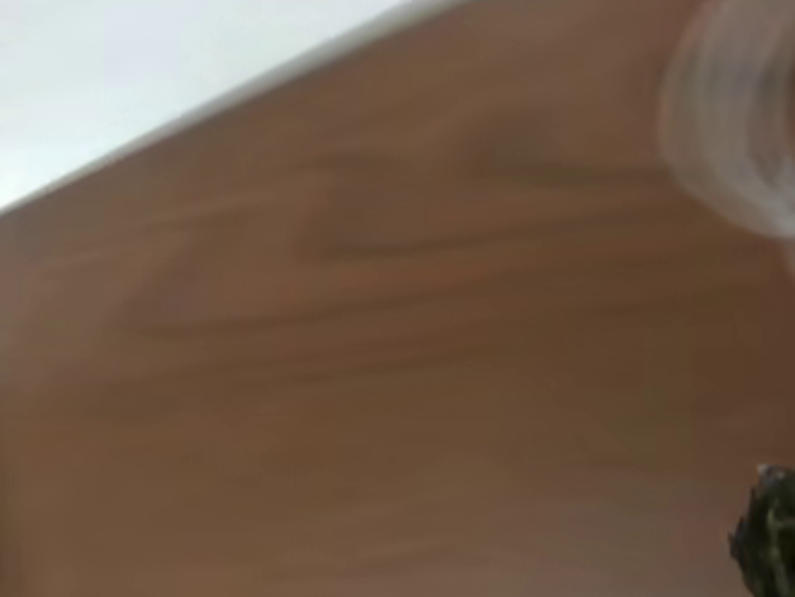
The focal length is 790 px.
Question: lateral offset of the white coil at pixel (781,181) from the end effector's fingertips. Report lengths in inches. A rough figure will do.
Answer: right by 6 inches

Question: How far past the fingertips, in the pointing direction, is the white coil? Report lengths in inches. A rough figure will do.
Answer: roughly 7 inches

